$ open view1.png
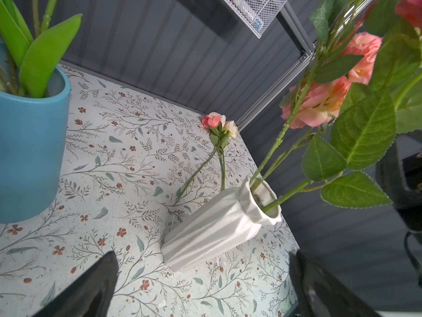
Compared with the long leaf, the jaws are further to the right in the image.
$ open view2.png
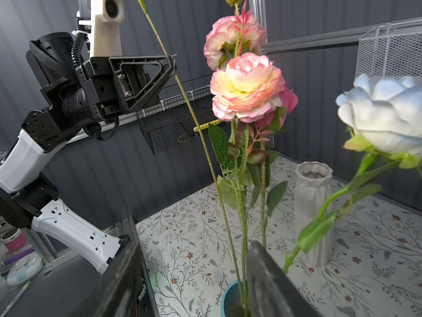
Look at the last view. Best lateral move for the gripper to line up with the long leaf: right.
